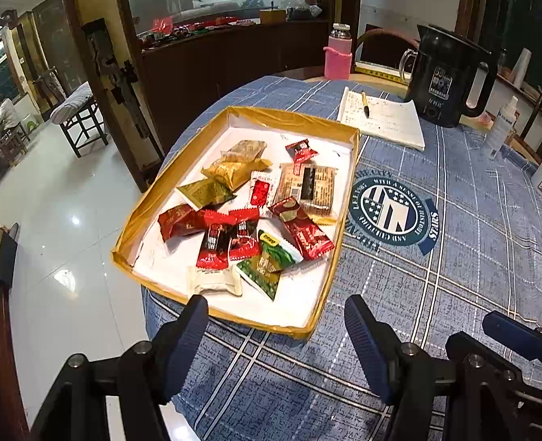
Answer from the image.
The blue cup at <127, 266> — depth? I don't see a blue cup.
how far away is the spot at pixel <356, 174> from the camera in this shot 13.4 in.
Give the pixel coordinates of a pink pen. I can't tell, because I don't see any pink pen.
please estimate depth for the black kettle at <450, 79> 14.3 in.
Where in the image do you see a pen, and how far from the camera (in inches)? <365, 104>, 18.5 in
